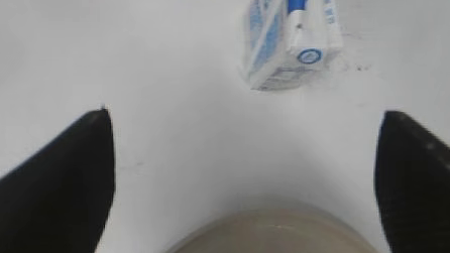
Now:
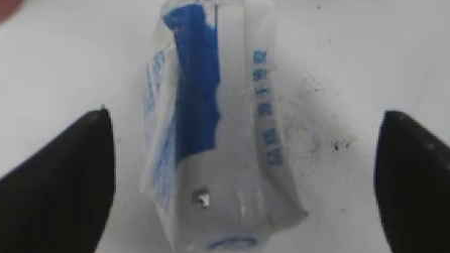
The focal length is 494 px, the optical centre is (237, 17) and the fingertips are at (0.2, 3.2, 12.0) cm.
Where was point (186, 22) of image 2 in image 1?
out of view
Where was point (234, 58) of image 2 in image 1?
out of view
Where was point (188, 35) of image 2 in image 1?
out of view
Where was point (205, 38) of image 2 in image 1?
out of view
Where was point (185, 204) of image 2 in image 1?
[289, 31]
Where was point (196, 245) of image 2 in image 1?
[292, 50]
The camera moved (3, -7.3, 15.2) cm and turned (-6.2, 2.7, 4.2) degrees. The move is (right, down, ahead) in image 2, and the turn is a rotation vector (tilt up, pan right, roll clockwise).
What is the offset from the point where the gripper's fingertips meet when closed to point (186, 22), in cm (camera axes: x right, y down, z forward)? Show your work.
Match in image 1: out of view, so can't triangulate
Depth by eye ≈ 13.3 cm
Right of the camera = (x - centre x) × depth / focal length = (186 - 237) × 13.3 / 494 = -1.4 cm
Down from the camera = (y - centre y) × depth / focal length = (22 - 17) × 13.3 / 494 = 0.1 cm
Offset = (right, down, depth) - fingertips = (-1.4, 0.1, 13.3) - (0.2, 3.2, 12.0) = (-1.6, -3.1, 1.3) cm
Between the fingers? no
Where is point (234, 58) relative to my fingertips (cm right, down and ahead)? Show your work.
Match in image 1: out of view, so can't triangulate
Depth by eye ≈ 13.3 cm
Right of the camera = (x - centre x) × depth / focal length = (234 - 237) × 13.3 / 494 = -0.1 cm
Down from the camera = (y - centre y) × depth / focal length = (58 - 17) × 13.3 / 494 = 1.1 cm
Offset = (right, down, depth) - fingertips = (-0.1, 1.1, 13.3) - (0.2, 3.2, 12.0) = (-0.3, -2.1, 1.3) cm
Between the fingers? no
